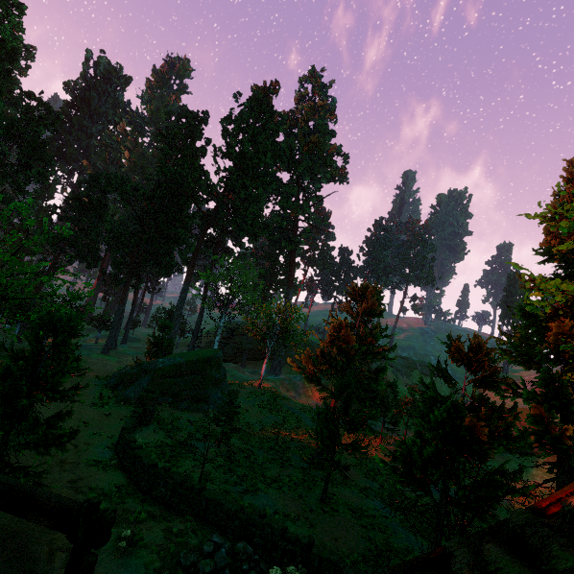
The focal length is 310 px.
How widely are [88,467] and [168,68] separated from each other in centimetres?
9234

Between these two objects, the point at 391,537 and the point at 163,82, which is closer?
the point at 391,537

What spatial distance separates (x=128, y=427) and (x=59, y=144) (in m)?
76.5

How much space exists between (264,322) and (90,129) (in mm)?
70717

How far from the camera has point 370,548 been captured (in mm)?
11809

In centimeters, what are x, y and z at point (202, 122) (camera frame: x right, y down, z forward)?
(-1240, -2408, 4592)

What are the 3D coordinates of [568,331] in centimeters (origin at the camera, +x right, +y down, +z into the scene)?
(1430, 227, 1521)

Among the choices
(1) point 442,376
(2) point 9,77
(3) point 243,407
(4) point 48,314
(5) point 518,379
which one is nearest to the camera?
(4) point 48,314

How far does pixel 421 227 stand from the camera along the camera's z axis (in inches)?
3072

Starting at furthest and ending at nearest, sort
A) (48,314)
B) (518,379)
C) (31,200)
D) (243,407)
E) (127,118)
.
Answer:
(127,118) > (518,379) > (243,407) > (31,200) > (48,314)

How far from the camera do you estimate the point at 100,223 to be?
4588 centimetres

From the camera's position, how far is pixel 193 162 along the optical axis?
44.6 meters

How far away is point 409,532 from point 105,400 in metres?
21.4

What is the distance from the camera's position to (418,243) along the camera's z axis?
74841 mm

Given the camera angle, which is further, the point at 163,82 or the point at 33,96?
the point at 163,82

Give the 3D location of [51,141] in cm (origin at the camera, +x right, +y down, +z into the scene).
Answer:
(-4961, -3059, 6669)

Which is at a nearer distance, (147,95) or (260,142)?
(260,142)

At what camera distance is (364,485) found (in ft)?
65.0

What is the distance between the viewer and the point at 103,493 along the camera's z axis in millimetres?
11705

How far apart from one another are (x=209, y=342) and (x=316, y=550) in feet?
176

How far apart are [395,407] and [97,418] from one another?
24.7 meters

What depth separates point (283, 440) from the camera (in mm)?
23450

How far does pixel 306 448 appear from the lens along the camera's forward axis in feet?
76.7
